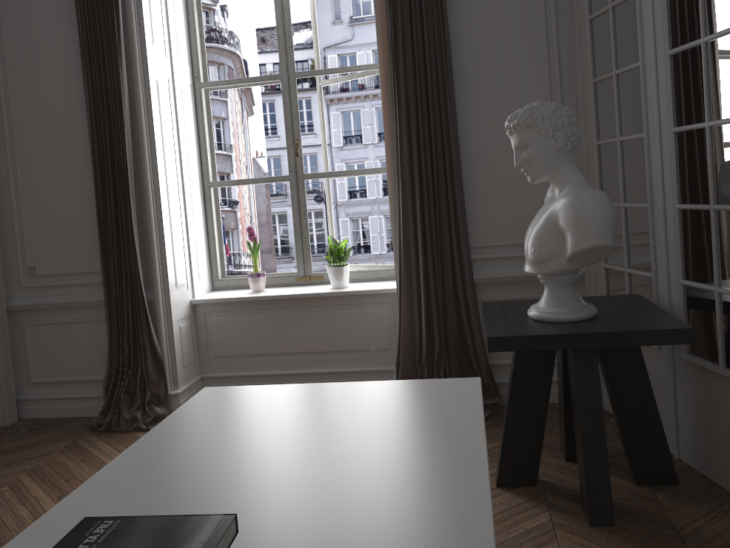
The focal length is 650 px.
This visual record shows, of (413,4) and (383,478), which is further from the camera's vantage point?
(413,4)

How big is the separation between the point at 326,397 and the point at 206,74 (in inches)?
142

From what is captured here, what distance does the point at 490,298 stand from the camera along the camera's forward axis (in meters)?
3.96

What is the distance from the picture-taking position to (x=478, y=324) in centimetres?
393

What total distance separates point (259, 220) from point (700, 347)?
5596 millimetres

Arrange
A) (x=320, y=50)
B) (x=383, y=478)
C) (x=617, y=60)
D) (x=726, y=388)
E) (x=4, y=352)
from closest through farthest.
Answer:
(x=383, y=478) < (x=726, y=388) < (x=617, y=60) < (x=4, y=352) < (x=320, y=50)

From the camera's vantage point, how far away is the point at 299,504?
1322mm

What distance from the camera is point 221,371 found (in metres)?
4.67

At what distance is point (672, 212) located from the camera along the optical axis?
2.87m

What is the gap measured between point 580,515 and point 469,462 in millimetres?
1489

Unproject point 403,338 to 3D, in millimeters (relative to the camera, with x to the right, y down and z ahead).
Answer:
(229, 381, 3969)

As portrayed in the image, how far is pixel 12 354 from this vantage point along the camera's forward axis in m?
4.50

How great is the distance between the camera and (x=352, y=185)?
7.57 m

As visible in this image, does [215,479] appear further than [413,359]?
No

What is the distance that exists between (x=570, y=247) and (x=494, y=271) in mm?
1405

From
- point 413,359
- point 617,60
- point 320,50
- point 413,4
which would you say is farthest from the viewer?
point 320,50

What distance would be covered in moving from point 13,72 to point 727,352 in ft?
14.4

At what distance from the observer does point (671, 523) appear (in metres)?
2.56

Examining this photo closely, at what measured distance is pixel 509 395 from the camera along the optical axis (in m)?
2.91

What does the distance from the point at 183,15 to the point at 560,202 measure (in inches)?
132

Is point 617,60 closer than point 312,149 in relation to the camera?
Yes

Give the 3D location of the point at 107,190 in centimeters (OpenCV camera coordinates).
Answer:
(-164, -53, 415)

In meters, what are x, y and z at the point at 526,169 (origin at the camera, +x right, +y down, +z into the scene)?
(0.68, -0.44, 2.72)
